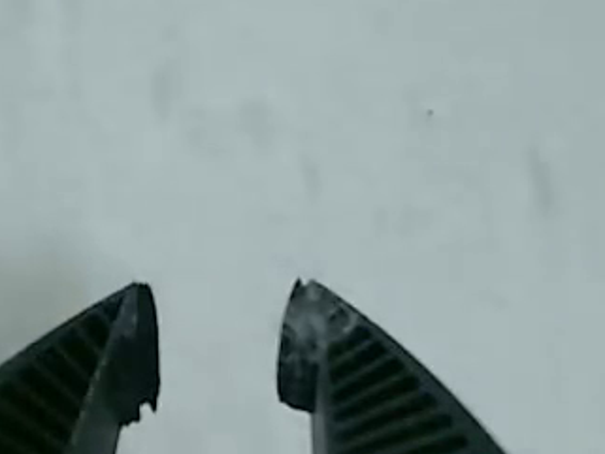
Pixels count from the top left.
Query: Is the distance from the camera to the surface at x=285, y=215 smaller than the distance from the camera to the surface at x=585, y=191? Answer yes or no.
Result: yes
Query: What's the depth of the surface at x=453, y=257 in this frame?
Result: 20.2 centimetres
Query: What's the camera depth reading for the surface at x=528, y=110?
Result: 22.0 centimetres
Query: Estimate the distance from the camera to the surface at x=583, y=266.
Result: 21.8 centimetres
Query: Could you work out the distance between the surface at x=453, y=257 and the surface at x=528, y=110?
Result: 4.6 centimetres
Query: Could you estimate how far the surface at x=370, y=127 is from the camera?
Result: 20.2 centimetres
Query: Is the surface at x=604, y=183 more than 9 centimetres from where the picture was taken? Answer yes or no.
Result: yes
